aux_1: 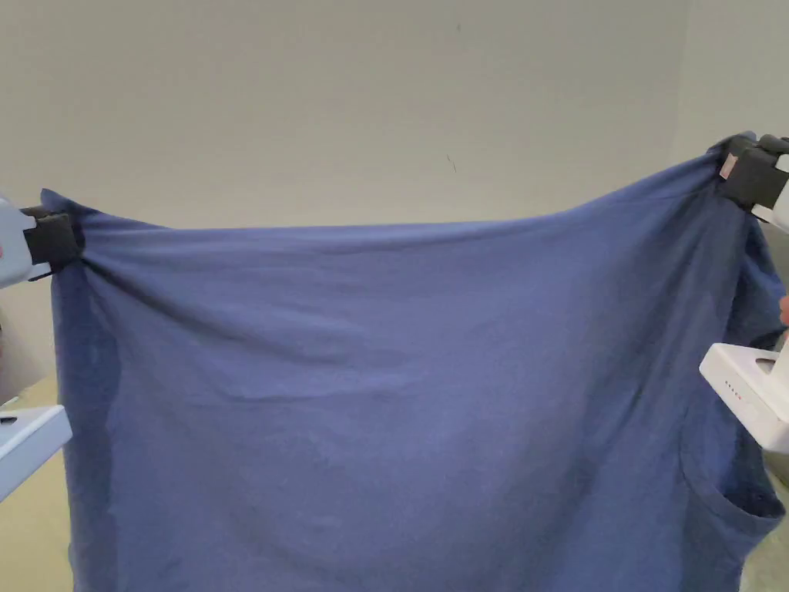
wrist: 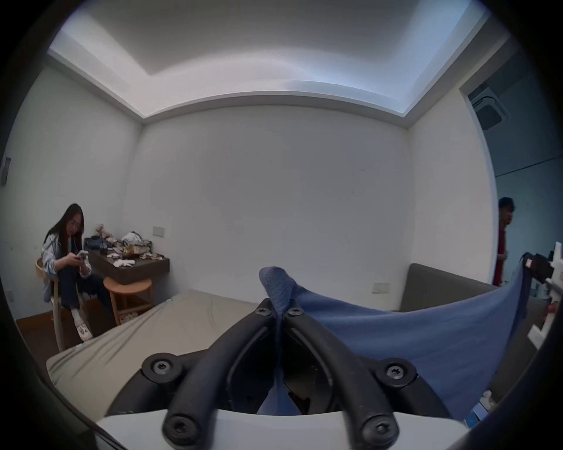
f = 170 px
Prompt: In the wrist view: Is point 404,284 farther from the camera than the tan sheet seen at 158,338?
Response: yep

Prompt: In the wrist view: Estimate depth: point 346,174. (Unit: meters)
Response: 1.30 metres

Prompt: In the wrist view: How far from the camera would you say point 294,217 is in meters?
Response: 1.32 metres

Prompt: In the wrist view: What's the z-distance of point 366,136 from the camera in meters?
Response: 1.29 metres

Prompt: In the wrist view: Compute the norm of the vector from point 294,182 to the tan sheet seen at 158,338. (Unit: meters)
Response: 1.44 metres

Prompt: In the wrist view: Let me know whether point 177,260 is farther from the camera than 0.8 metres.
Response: yep

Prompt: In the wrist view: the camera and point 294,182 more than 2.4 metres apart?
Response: nope

